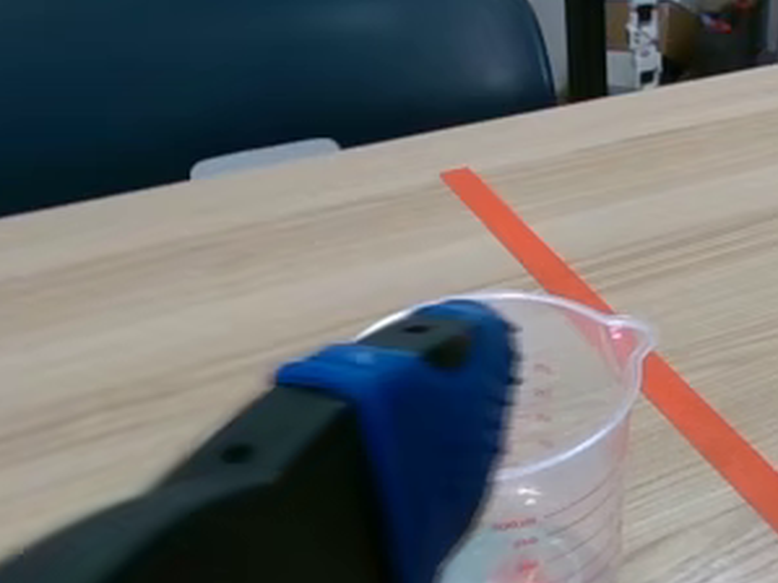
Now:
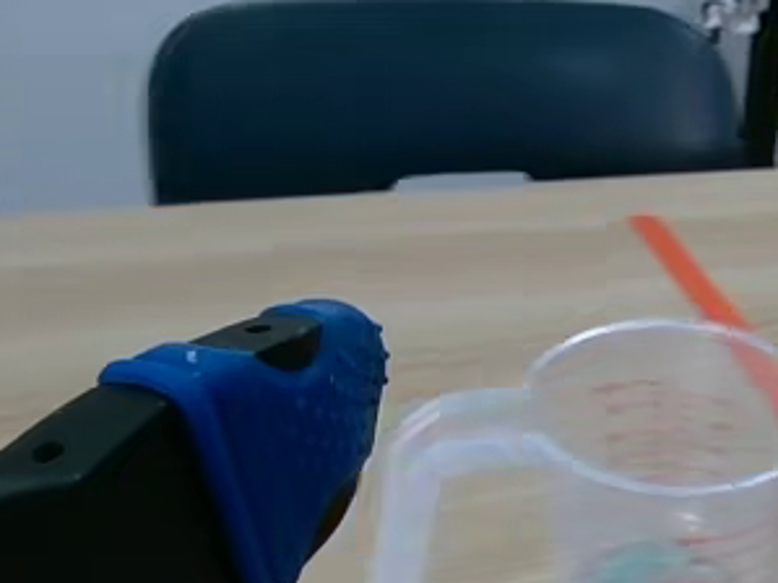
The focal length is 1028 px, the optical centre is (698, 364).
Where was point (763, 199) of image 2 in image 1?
[583, 134]
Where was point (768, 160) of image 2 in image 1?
[598, 84]
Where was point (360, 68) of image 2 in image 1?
[126, 50]
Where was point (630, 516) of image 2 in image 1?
hidden
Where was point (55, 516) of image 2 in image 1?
on the gripper
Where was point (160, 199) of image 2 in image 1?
out of view
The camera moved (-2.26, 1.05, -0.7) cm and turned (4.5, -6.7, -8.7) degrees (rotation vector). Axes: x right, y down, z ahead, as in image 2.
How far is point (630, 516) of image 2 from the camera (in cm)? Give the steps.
In image 1: hidden, so can't triangulate
Depth by eye ≈ 27.5 cm
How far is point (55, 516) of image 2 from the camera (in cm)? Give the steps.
In image 1: it moves with the camera, so can't triangulate
Depth by eye ≈ 6.9 cm
